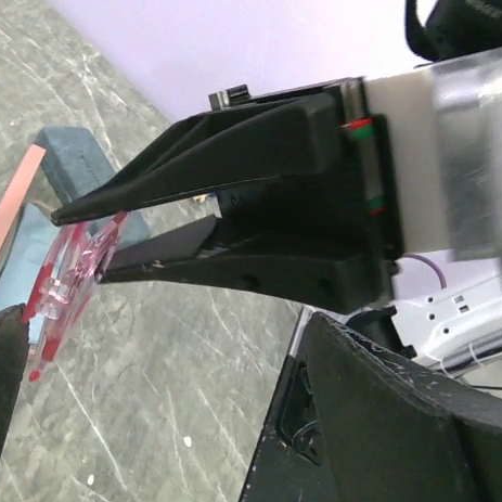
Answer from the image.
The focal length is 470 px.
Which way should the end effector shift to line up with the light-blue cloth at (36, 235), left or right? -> Left
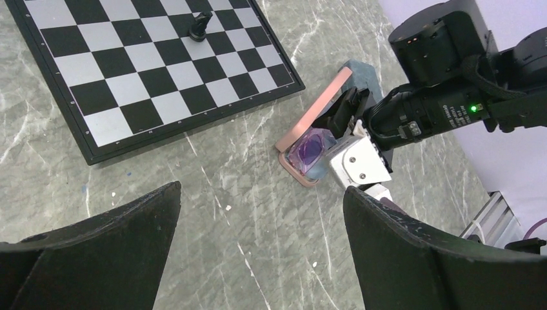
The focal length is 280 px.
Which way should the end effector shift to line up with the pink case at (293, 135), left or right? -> Right
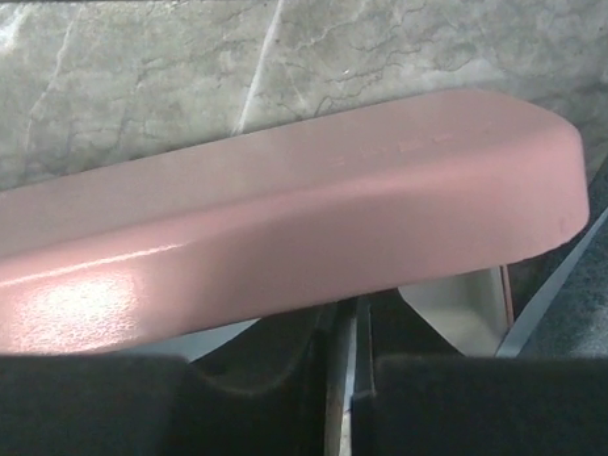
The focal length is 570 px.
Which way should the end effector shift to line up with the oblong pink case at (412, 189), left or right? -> Right
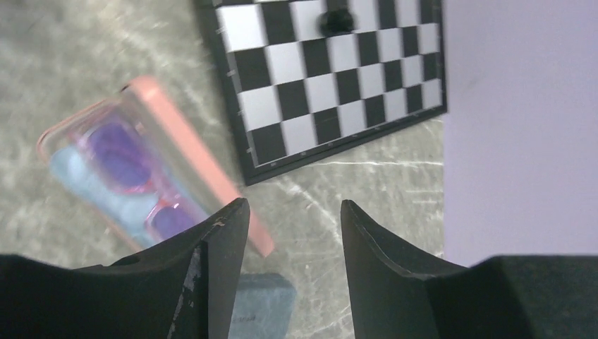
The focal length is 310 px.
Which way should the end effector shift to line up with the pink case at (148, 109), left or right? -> Left
